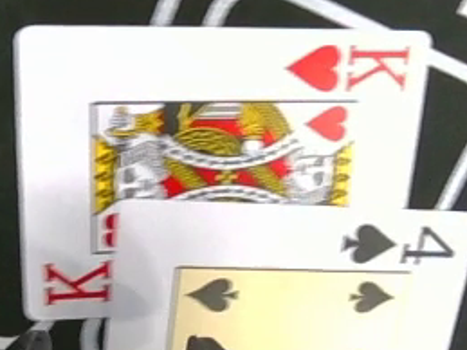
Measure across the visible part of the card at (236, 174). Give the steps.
True span: about 8.8 cm
Edge pixels: (18, 174), (410, 174)
Apparent span = 410 - 18 = 392 px
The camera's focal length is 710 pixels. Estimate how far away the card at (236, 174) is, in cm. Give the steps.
Distance from the camera = focal length * true span / apparent span = 710 * 8.8 / 392 = 15.9 cm
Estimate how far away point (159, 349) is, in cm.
16.6
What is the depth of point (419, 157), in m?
0.160
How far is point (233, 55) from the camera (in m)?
0.145
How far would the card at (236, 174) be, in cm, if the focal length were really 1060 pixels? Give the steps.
Distance from the camera = focal length * true span / apparent span = 1060 * 8.8 / 392 = 23.8 cm
